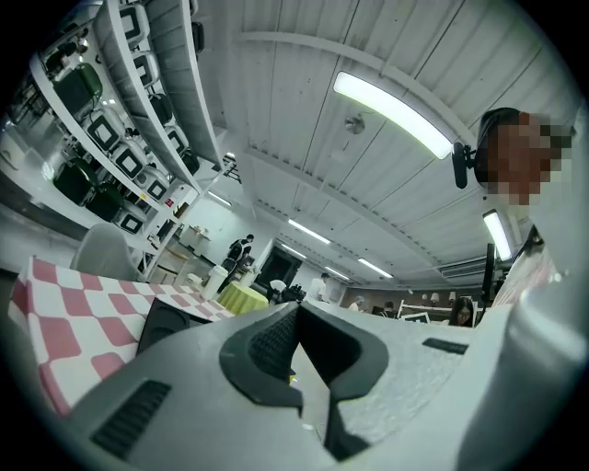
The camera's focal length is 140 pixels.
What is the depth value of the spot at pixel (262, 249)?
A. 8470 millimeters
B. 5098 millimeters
B
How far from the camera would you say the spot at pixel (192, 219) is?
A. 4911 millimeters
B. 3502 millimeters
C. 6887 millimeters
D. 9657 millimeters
A
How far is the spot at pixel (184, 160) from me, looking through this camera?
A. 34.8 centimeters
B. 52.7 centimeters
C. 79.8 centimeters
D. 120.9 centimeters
D
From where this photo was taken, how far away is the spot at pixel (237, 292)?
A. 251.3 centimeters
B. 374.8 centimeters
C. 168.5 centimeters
C
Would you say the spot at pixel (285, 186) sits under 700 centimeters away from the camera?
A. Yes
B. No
A
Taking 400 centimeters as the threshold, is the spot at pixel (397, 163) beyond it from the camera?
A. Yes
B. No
B
